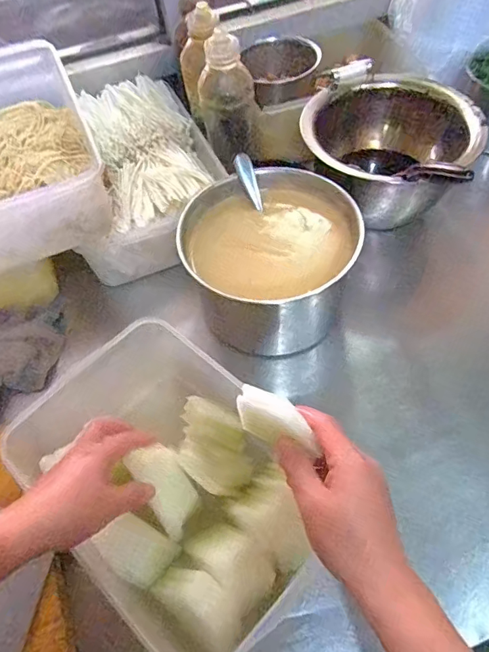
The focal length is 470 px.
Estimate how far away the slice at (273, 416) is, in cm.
34.8
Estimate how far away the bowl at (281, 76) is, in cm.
72.4
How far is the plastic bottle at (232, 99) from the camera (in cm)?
60.7
